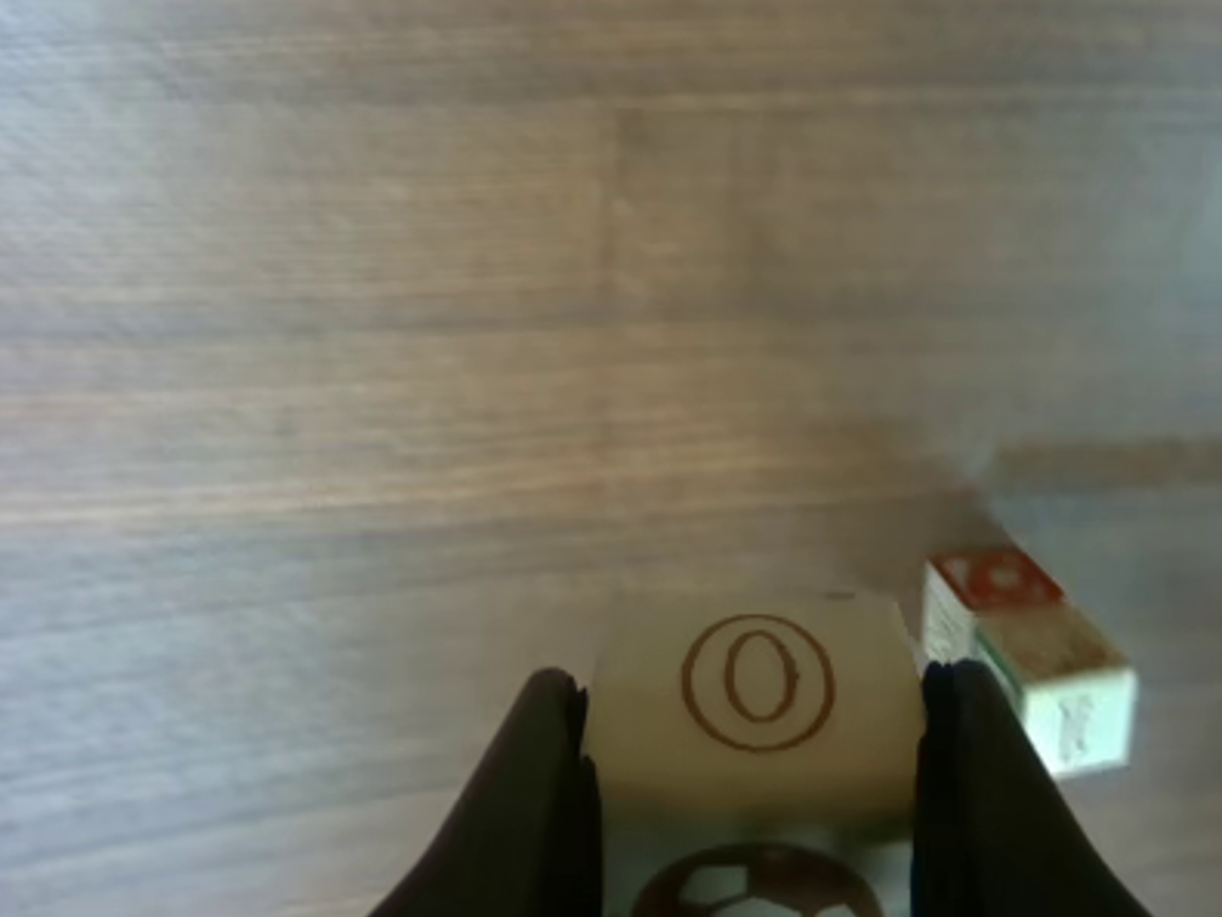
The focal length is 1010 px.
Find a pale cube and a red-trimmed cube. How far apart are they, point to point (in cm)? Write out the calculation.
Pale cube: pixel (757, 693), depth: about 8.6 cm
Red-trimmed cube: pixel (998, 578), depth: about 27.9 cm
Gap in the image plane: about 7.3 cm
Depth gap = 27.9 - 8.6 = 19.3 cm
Straight-line distance = sqrt(gap in the image plane^2 + depth gap^2) = sqrt(7.3^2 + 19.3^2) = 20.6 cm
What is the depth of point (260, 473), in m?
0.236
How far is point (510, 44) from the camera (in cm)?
21.9
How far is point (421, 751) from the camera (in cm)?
27.1
